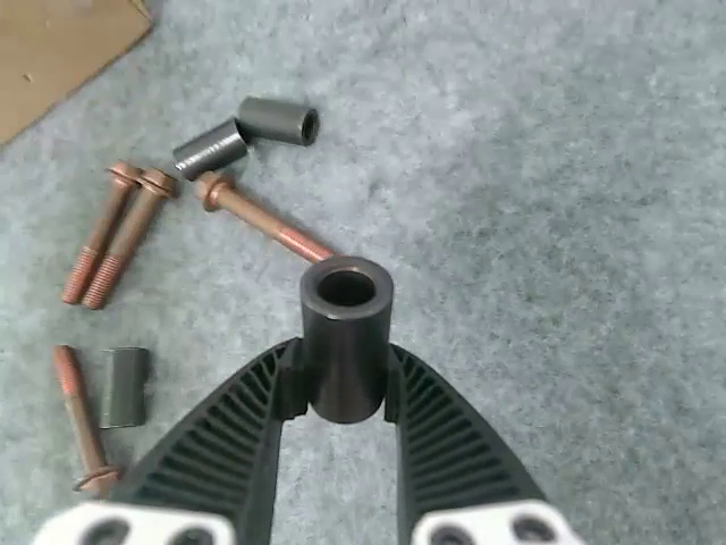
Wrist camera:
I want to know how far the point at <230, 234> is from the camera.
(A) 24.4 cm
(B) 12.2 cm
(A)
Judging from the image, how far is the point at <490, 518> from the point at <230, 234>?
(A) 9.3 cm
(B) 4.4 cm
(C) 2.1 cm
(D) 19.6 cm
(D)
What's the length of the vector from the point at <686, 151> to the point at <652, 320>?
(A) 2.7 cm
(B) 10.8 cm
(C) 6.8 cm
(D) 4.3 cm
(C)
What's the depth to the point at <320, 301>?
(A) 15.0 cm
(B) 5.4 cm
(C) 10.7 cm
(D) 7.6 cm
(C)
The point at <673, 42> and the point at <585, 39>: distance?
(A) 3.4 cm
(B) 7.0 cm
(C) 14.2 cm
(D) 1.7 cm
(A)
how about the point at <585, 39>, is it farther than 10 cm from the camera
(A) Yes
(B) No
(A)
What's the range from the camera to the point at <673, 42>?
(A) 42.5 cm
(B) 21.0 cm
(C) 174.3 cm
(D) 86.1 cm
(B)
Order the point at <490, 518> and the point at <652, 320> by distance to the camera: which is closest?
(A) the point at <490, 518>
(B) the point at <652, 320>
(A)
